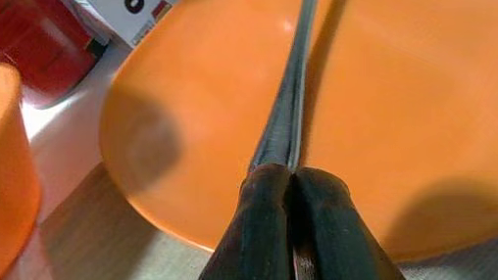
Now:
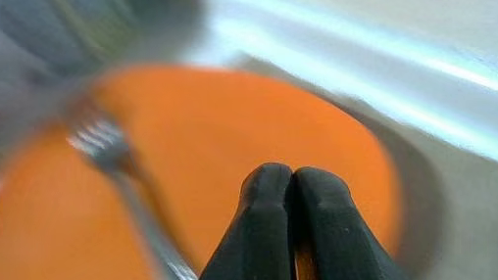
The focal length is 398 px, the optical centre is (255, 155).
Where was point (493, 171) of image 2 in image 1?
out of view
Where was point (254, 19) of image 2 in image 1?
out of view
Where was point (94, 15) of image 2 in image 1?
out of view
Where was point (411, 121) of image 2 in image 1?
out of view
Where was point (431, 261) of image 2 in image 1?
out of view
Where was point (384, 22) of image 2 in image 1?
out of view
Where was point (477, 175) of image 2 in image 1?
out of view
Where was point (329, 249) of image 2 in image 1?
on the gripper
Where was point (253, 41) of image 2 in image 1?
out of view
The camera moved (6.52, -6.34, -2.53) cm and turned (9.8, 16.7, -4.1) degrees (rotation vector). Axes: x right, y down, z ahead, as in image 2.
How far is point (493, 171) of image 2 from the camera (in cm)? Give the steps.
In image 1: out of view, so can't triangulate
Estimated depth ≈ 18.3 cm
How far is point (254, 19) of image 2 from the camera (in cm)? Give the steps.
In image 1: out of view, so can't triangulate
Estimated depth ≈ 29.9 cm
